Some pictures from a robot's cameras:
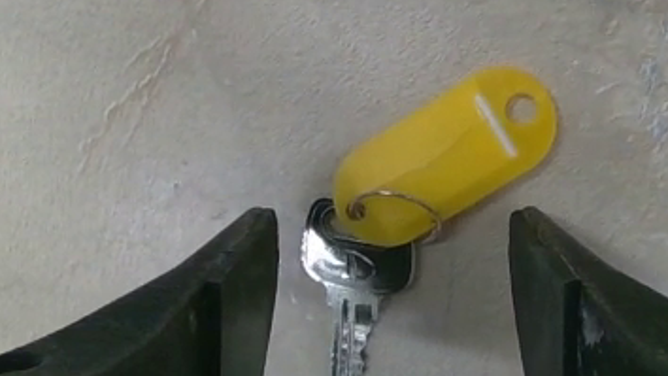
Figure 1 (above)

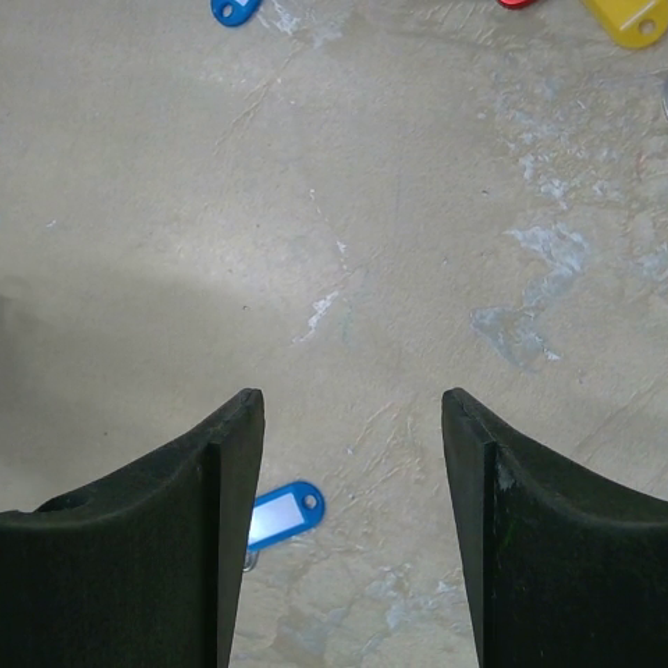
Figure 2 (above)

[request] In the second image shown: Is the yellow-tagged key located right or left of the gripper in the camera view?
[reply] right
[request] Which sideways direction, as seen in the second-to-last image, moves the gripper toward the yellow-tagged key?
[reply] right
